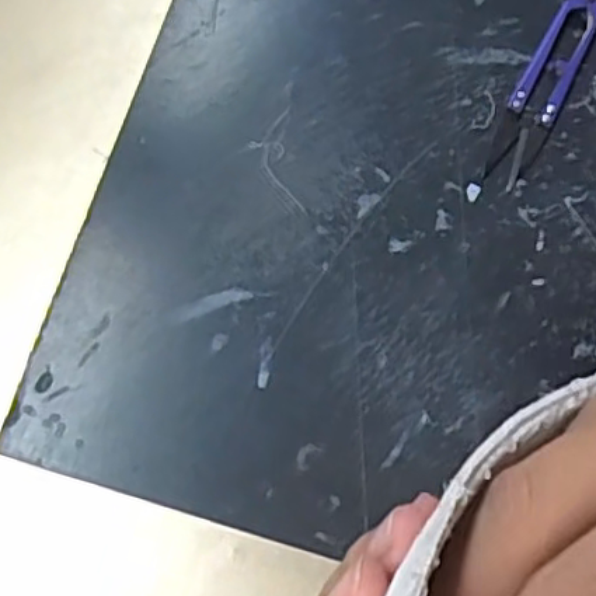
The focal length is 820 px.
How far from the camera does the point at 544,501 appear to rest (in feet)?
0.523

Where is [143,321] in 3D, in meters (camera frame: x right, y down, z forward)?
(-0.063, 0.009, 0.346)

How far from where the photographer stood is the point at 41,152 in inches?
15.06

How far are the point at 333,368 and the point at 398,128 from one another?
0.361ft

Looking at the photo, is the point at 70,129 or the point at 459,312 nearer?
the point at 459,312

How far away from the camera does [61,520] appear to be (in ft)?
1.160

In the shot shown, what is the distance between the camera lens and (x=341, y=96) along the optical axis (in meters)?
0.362

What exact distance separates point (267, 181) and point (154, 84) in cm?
7.1

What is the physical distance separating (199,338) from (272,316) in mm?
31

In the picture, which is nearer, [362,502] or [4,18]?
[362,502]

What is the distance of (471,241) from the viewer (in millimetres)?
352

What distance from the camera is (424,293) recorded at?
0.349 meters

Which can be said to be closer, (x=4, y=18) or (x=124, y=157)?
(x=124, y=157)

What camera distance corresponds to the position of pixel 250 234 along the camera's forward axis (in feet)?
1.153

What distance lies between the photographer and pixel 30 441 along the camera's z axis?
1.116 feet

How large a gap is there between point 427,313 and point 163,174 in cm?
12.9

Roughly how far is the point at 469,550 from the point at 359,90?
0.243 metres

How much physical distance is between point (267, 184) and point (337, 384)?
0.298 ft

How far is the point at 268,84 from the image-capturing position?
1.185ft

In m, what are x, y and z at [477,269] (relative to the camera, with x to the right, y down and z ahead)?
(0.077, -0.012, 0.350)

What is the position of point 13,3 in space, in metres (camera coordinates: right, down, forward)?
(-0.142, -0.146, 0.401)
